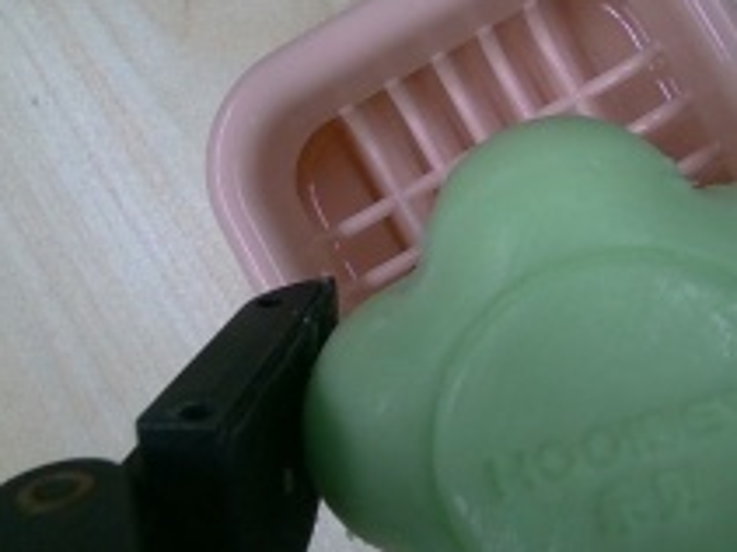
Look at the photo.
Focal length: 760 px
Find which of the point at (445, 469) and the point at (298, 138) lies farther from the camera.
point at (298, 138)
Find which of the green flower-shaped soap at pixel (602, 438) and the pink slatted soap dish at pixel (270, 131) lies farther from the camera.
pink slatted soap dish
Find which of the point at (12, 466) and the point at (654, 358) lies farther from the camera.
point at (12, 466)
